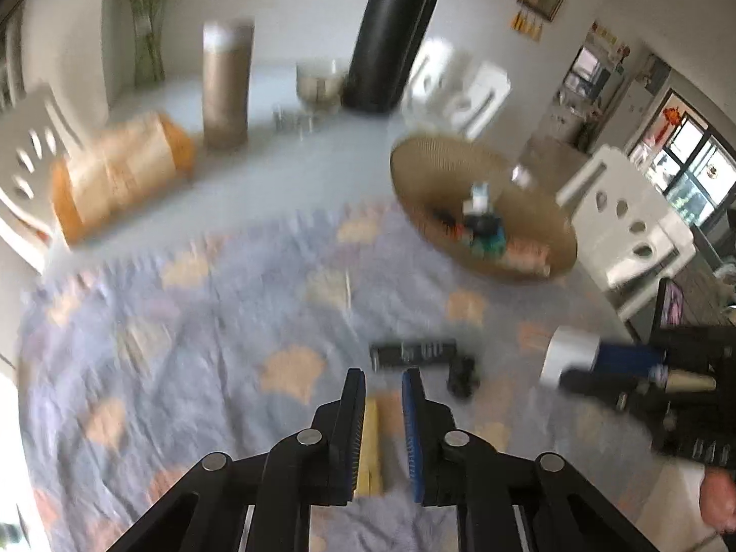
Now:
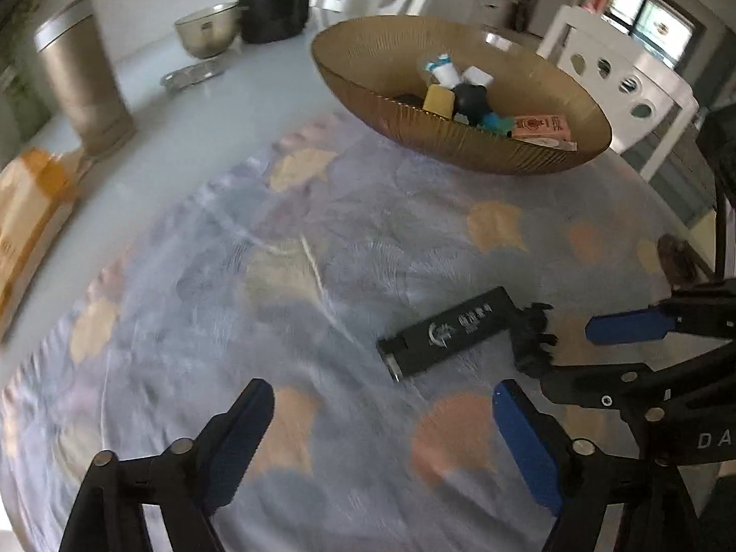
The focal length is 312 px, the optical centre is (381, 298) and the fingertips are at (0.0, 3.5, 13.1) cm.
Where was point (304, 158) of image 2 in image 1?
[362, 227]
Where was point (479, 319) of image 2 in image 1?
[433, 353]
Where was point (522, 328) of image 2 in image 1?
[457, 366]
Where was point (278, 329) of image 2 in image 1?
[317, 319]
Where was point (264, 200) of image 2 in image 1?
[331, 244]
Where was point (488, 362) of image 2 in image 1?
[431, 380]
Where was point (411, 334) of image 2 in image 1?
[391, 348]
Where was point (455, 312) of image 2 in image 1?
[421, 345]
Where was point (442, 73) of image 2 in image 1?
[477, 195]
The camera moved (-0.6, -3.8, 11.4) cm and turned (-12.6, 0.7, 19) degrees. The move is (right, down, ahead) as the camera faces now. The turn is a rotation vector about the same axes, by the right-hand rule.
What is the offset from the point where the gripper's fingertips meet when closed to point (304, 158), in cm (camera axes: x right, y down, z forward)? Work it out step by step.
Match in image 1: (362, 227)
Lens distortion: too large to triangulate
Depth by eye ≈ 21.3 cm
Right of the camera ≈ -5.8 cm
Down from the camera ≈ -10.5 cm
From the fingertips = (right, down, depth) − fingertips = (-5.8, -10.5, 21.3) − (0.0, 3.5, 13.1) = (-5.8, -14.0, 8.2) cm
Would closing now pinch that exact spot? no
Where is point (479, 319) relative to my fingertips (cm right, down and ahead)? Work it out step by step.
Match in image 1: (433, 353)
Lens distortion: small
Corrected for the turn = (433, 353) rotated by (12.6, -0.7, -19) degrees = (432, 266)
Disparity in y = 266 − 319 = -53 px
Pixels from centre = 266 − 298 = -32 px
Depth = (focal length × move down − pixels from centre × move ahead) ÷ disparity = (312 × (-3.8) − (-32) × 11.4) ÷ (-53) = (-1185.6 − (-364.8)) ÷ (-53) = -820.8 ÷ (-53) = 15.5 cm
Right of the camera ≈ 5.1 cm
Down from the camera ≈ 1.1 cm
From the fingertips = (right, down, depth) − fingertips = (5.1, 1.1, 15.5) − (0.0, 3.5, 13.1) = (5.1, -2.4, 2.4) cm
Would closing now pinch that exact spot? no
